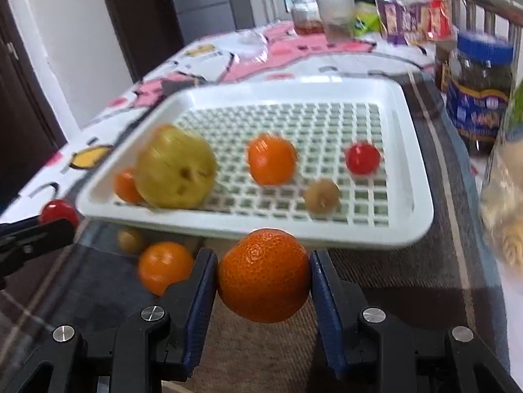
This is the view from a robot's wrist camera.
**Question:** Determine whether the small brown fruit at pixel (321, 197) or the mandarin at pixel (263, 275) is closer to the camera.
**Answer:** the mandarin

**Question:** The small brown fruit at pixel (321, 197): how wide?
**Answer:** 2.8 centimeters

